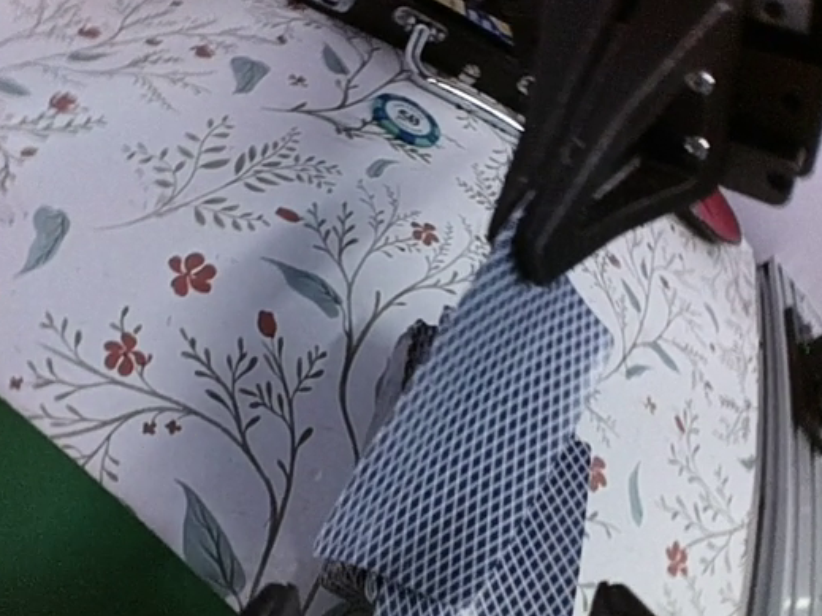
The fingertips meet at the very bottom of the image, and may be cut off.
fingertips to the top card along approach axis: 3 cm
side shift to align with the top card: Right: 1 cm
